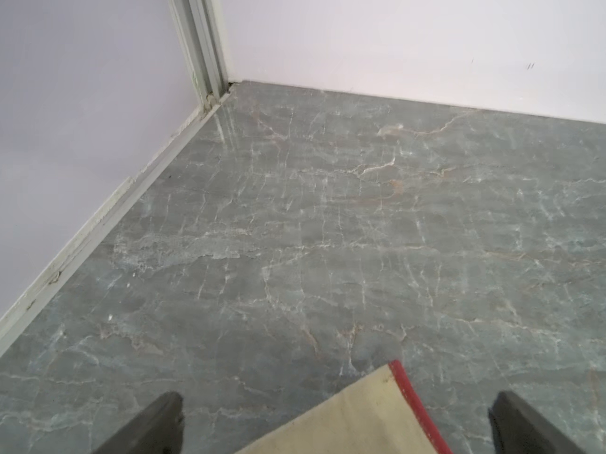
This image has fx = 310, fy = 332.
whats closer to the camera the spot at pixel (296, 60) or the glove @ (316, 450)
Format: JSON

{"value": "glove @ (316, 450)"}

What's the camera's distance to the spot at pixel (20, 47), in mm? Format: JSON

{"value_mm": 256}

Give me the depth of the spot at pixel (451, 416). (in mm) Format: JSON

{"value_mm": 163}

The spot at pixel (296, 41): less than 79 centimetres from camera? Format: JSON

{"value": true}

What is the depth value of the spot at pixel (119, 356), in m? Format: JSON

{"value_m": 0.201}

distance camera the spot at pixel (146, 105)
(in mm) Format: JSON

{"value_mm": 366}

